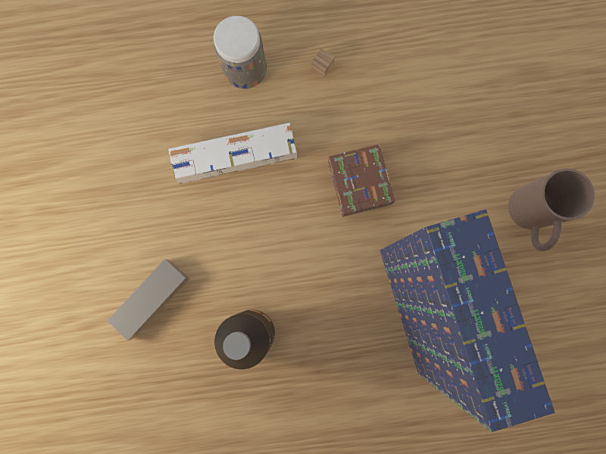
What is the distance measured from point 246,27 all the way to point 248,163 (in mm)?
182

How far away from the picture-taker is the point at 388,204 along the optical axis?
77.2cm

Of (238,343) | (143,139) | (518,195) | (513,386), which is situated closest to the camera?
(513,386)

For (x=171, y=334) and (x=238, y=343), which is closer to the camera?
(x=238, y=343)

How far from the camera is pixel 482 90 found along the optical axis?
31.54 inches

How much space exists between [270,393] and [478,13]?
2.143 feet

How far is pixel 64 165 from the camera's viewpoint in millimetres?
793

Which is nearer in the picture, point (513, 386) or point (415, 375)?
point (513, 386)

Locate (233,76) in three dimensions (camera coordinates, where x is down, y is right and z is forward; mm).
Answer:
(-216, -99, 757)

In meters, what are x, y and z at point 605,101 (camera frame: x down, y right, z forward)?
(-0.191, 0.457, 0.798)

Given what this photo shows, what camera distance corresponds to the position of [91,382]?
75.7 centimetres

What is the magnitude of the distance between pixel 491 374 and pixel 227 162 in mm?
459

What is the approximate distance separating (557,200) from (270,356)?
18.50 inches

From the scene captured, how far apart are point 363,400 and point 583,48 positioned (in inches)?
24.64

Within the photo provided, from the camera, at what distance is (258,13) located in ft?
2.68

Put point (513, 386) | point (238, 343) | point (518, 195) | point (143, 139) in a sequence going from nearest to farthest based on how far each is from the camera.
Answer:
point (513, 386) < point (238, 343) < point (518, 195) < point (143, 139)

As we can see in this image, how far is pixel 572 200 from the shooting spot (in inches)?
28.26

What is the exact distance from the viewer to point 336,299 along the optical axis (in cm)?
76.8

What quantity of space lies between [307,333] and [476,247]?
355 millimetres

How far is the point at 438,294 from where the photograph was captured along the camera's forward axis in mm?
497

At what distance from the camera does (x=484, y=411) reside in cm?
45.7

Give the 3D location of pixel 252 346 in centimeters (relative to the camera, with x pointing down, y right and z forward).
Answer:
(14.1, -5.9, 61.9)

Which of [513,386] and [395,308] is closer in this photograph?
[513,386]
